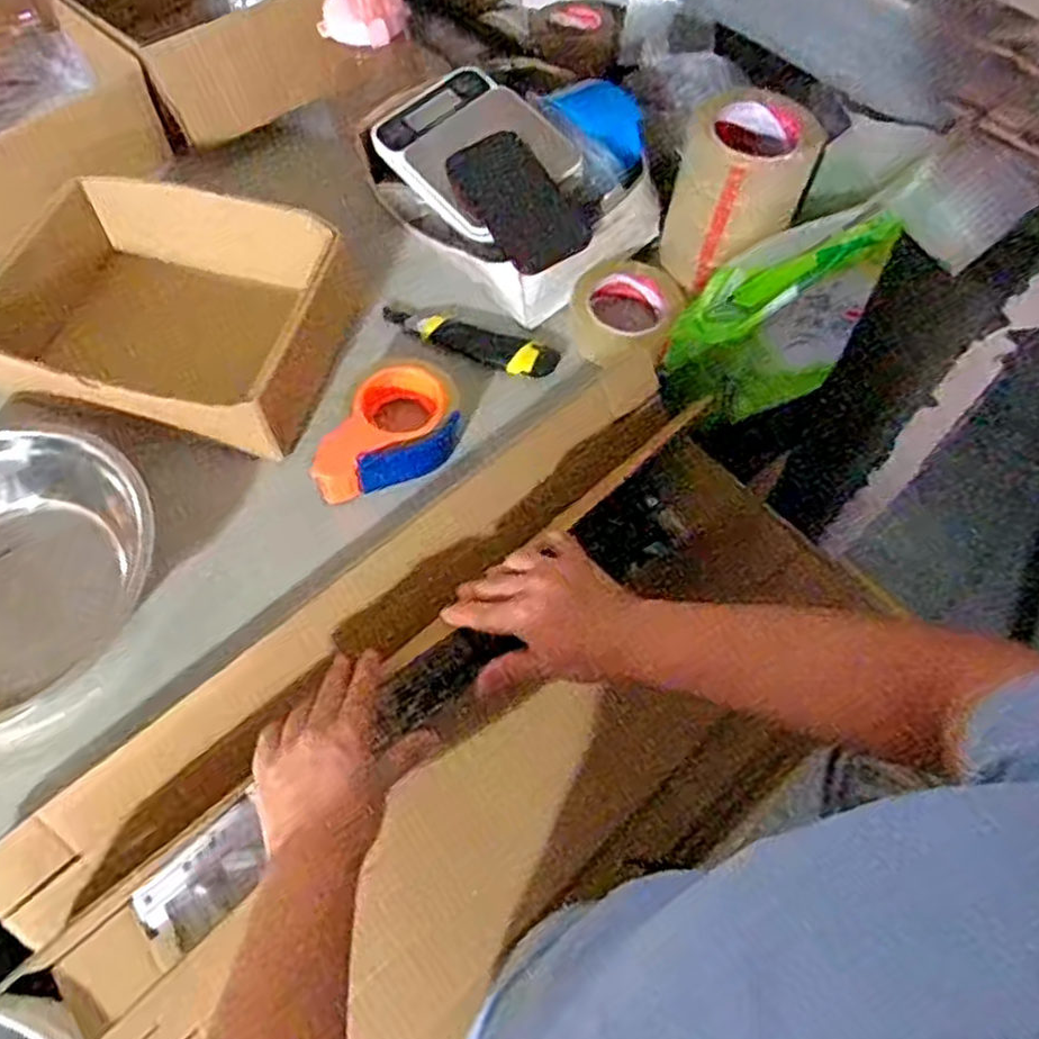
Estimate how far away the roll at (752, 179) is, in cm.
78.4
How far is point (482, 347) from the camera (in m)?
0.810
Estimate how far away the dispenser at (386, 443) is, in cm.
73.3
